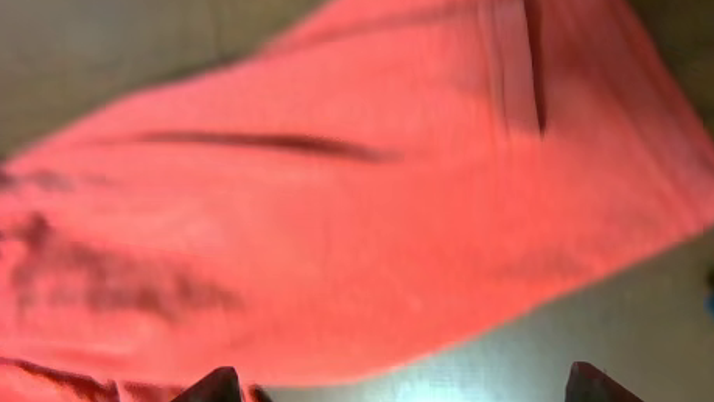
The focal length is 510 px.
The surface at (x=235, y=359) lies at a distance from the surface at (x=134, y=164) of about 12.4 centimetres.
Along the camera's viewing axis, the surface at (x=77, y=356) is 31.0 centimetres out.
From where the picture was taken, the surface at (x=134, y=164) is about 29.8 centimetres away.
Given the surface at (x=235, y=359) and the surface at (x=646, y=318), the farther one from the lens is the surface at (x=235, y=359).
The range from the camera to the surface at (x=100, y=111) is 30.9 centimetres.
